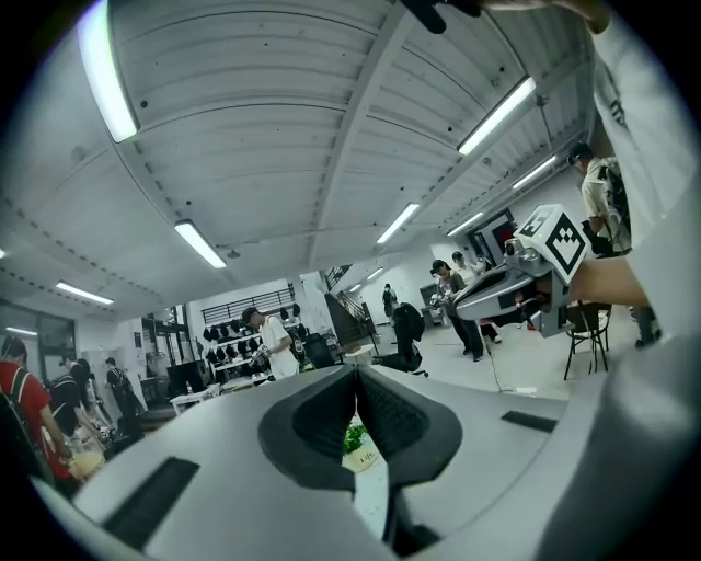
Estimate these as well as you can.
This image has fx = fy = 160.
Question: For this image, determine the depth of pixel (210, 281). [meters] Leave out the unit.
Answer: 3.08

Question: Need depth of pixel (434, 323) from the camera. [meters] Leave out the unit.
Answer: 4.76

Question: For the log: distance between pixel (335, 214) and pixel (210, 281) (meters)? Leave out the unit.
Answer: 3.16

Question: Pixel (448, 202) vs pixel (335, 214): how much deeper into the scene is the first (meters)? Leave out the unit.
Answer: 0.62

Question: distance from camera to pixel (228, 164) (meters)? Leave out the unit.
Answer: 1.18

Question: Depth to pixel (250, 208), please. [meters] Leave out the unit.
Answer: 1.86

